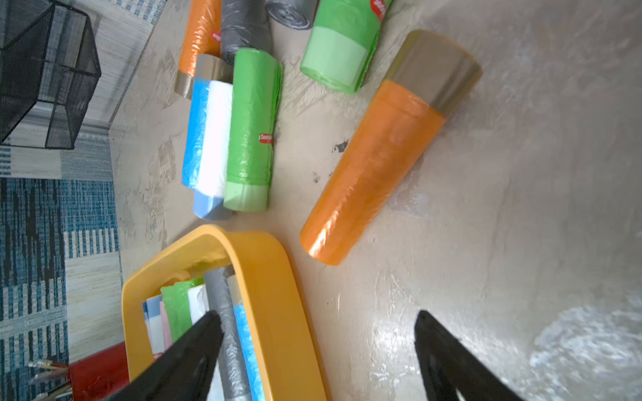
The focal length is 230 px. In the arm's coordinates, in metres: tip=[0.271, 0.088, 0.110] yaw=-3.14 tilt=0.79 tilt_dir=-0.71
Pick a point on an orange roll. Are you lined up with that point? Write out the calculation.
Orange roll: at (371, 166)
Where the gripper would land, going straight down: (395, 272)
Gap right in the image ≈ -0.001 m
Gap up in the image ≈ 0.070 m
Image right, in the arm's axes = (cos(yaw), sin(yaw)) = (cos(-3.14), sin(-3.14)) = (-1.000, -0.002)
Image up, in the arm's axes = (-sin(yaw), cos(yaw)) = (0.002, -1.000)
Move = gap right × image right + gap up × image up = -0.001 × (-1.000, -0.002) + 0.070 × (0.002, -1.000) = (0.001, -0.070) m
Target = tip + move = (0.271, 0.088) + (0.001, -0.070) = (0.272, 0.018) m
Length of the move = √(0.001² + (-0.070)²) = 0.070 m
Lined up (within 0.02 m)? 0.070 ≥ 0.02, so no
